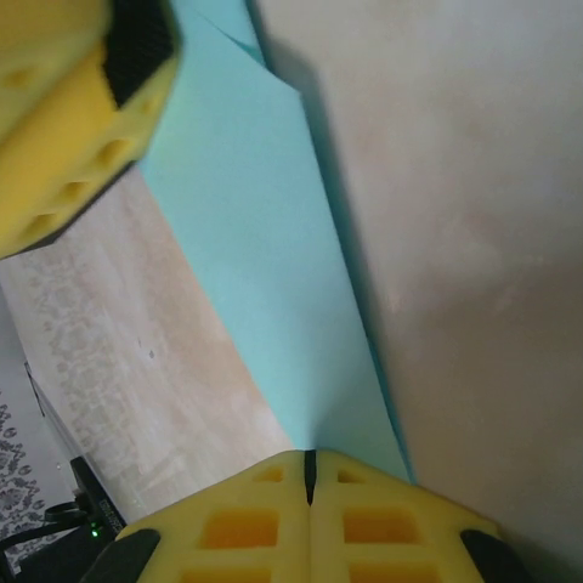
how far should the hand go to the side and up or down to be in front of the paper @ (266,255)
Report lengths in centimeters.
That's 0.8 centimetres to the left and 4.2 centimetres up.
What's the along-axis gap between the gripper tips and the paper @ (266,255)? Report lengths in centimeters.
That'd be 1.2 centimetres.
